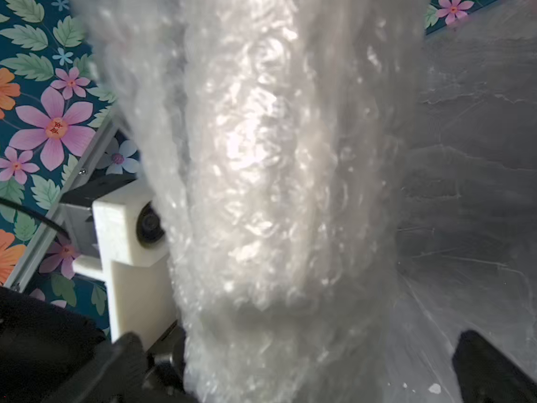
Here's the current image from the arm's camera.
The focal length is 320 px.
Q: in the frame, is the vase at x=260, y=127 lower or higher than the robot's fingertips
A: Higher.
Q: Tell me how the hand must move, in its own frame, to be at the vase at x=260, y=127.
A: Left: 0.7 centimeters; up: 6.3 centimeters; forward: 0.6 centimeters.
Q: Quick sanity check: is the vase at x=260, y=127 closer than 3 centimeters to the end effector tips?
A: No.
